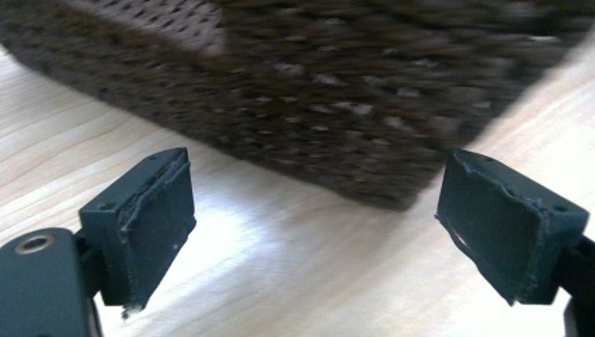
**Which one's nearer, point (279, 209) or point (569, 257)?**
Point (569, 257) is closer.

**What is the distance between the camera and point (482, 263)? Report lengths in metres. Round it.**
Depth: 0.08m.

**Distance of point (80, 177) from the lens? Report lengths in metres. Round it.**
About 0.16m.

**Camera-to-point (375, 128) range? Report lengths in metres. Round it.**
It's roughly 0.12m from the lens.

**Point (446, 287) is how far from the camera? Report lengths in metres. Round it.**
Maybe 0.15m.

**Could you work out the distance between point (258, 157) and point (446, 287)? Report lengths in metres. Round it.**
About 0.11m.

